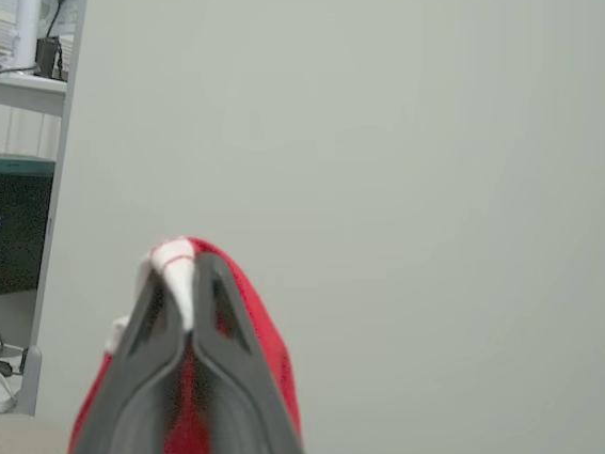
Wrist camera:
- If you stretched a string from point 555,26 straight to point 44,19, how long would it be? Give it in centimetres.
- That's roughly 102cm.
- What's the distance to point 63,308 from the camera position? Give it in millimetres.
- It's 888mm away.
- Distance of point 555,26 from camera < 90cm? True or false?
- True.
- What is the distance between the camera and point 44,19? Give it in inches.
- Around 42in.
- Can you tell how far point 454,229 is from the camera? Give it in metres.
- It's about 0.57m away.
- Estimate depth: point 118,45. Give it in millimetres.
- 790mm from the camera.
